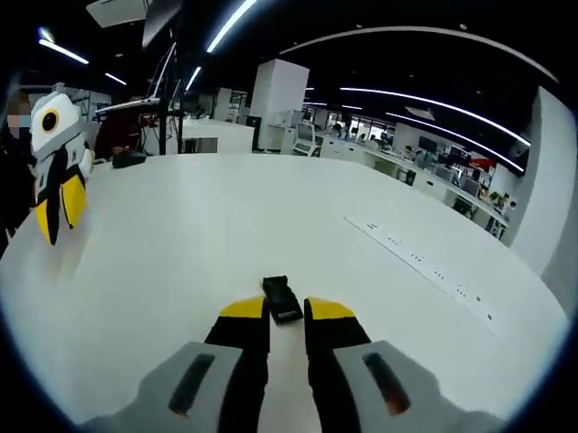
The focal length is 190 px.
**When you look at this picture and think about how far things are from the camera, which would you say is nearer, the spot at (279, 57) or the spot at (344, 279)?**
The closer one is the spot at (344, 279).

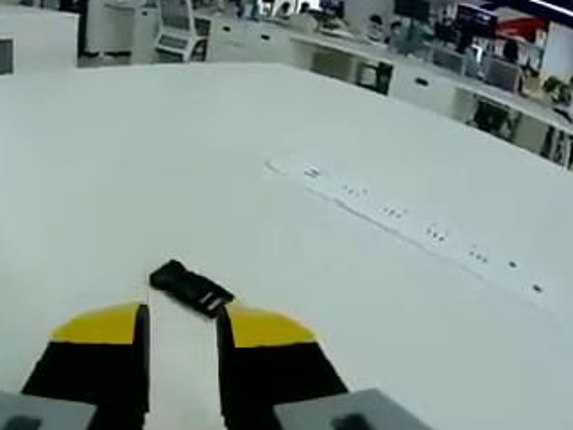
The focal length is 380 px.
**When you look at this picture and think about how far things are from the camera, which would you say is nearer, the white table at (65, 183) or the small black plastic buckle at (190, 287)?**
The closer one is the small black plastic buckle.

